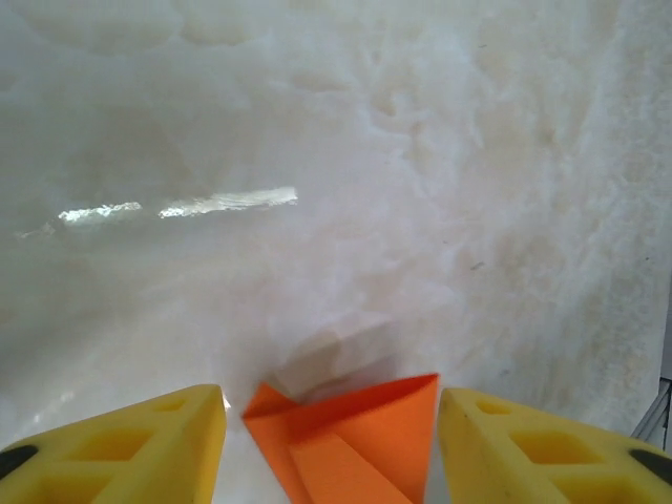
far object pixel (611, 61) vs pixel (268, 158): Pixel (611, 61).
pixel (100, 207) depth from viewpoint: 10.4 cm.
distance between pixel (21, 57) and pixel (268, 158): 6.6 cm.
